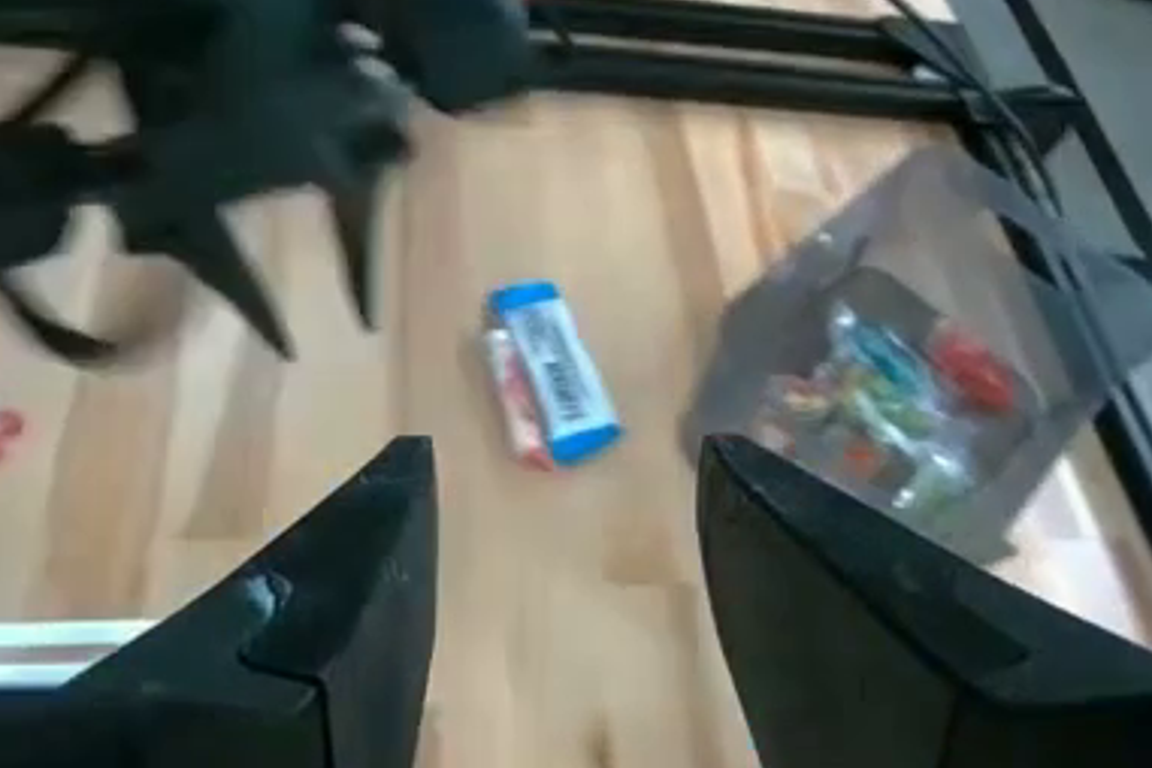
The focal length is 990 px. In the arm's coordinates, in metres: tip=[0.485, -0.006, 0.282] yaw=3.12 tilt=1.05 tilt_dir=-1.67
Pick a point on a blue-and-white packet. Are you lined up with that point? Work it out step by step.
Blue-and-white packet: at (554, 364)
Where the gripper would land, going straight down: below the image
Error right in the image ≈ 0.049 m
Error up in the image ≈ 0.212 m
Image right, in the arm's axes = (cos(yaw), sin(yaw)) = (cos(3.12), sin(3.12)) = (-1.000, 0.022)
Image up, in the arm's axes = (-sin(yaw), cos(yaw)) = (-0.022, -1.000)
Move = error right · image right + error up · image up = 0.049 · (-1.000, 0.022) + 0.212 · (-0.022, -1.000) = (-0.054, -0.211) m
Goal = tip + move = (0.485, -0.006) + (-0.054, -0.211) = (0.431, -0.217) m
Distance to move = √((-0.054)² + (-0.211)²) = 0.218 m
Lined up (within 0.02 m)? 0.218 ≥ 0.02, so no
